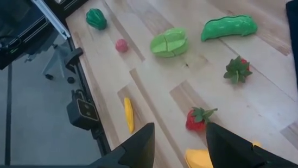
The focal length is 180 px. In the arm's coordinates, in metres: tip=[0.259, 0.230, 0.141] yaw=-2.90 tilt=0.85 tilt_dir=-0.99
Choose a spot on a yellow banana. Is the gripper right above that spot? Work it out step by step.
Yellow banana: at (199, 163)
Going straight down, the gripper lands at: (213, 157)
Error right in the picture: about -0.014 m
Error up in the picture: about -0.011 m
Picture right, in the arm's axes = (cos(yaw), sin(yaw)) = (cos(-2.90), sin(-2.90)) = (-0.971, -0.239)
Picture up, in the arm's axes = (-sin(yaw), cos(yaw)) = (0.239, -0.971)
Move = error right * picture right + error up * picture up = -0.014 * (-0.971, -0.239) + (-0.011) * (0.239, -0.971) = (0.011, 0.014) m
Target = tip + move = (0.259, 0.230) + (0.011, 0.014) = (0.270, 0.244) m
Length of the move = sqrt(0.011^2 + 0.014^2) = 0.018 m
Lined up (within 0.02 m)? 0.018 < 0.02, so yes
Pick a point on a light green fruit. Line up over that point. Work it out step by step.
Light green fruit: at (169, 42)
Going straight down, the gripper lands at: (213, 157)
Error right in the picture: about -0.052 m
Error up in the picture: about 0.194 m
Picture right, in the arm's axes = (cos(yaw), sin(yaw)) = (cos(-2.90), sin(-2.90)) = (-0.971, -0.239)
Picture up, in the arm's axes = (-sin(yaw), cos(yaw)) = (0.239, -0.971)
Move = error right * picture right + error up * picture up = -0.052 * (-0.971, -0.239) + 0.194 * (0.239, -0.971) = (0.097, -0.176) m
Target = tip + move = (0.259, 0.230) + (0.097, -0.176) = (0.356, 0.054) m
Length of the move = sqrt(0.097^2 + (-0.176)^2) = 0.201 m
Lined up before the move (within 0.02 m)? 0.201 >= 0.02, so no
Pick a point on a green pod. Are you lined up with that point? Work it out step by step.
Green pod: at (228, 27)
Going straight down, the gripper lands at: (213, 157)
Error right in the picture: about 0.050 m
Error up in the picture: about 0.207 m
Picture right, in the arm's axes = (cos(yaw), sin(yaw)) = (cos(-2.90), sin(-2.90)) = (-0.971, -0.239)
Picture up, in the arm's axes = (-sin(yaw), cos(yaw)) = (0.239, -0.971)
Move = error right * picture right + error up * picture up = 0.050 * (-0.971, -0.239) + 0.207 * (0.239, -0.971) = (0.001, -0.213) m
Target = tip + move = (0.259, 0.230) + (0.001, -0.213) = (0.260, 0.017) m
Length of the move = sqrt(0.001^2 + (-0.213)^2) = 0.213 m
Lined up (within 0.02 m)? 0.213 >= 0.02, so no
